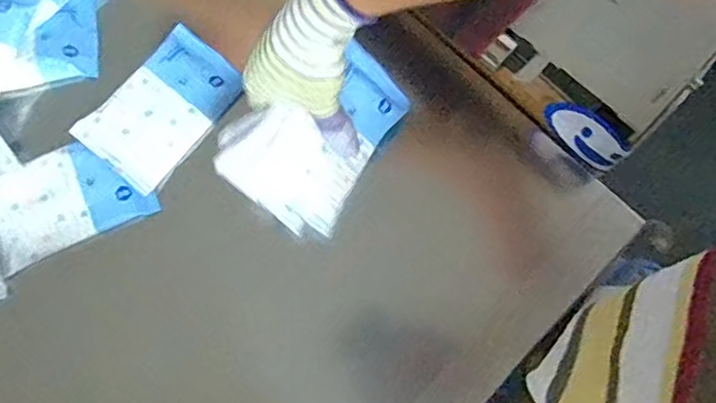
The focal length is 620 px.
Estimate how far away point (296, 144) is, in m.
0.47
